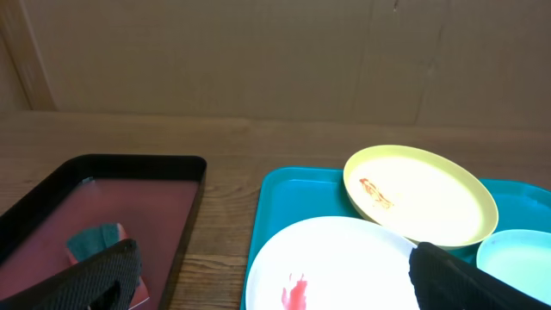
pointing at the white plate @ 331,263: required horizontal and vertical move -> 0.057 m right; 0.151 m down
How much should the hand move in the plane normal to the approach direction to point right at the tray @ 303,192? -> 0.038 m right; 0.147 m down
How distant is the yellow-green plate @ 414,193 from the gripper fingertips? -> 0.350 m
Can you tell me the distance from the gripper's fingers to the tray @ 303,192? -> 0.302 m
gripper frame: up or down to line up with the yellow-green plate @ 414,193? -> down
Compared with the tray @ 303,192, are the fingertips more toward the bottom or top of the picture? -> bottom
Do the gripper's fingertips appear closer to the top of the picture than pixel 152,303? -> yes
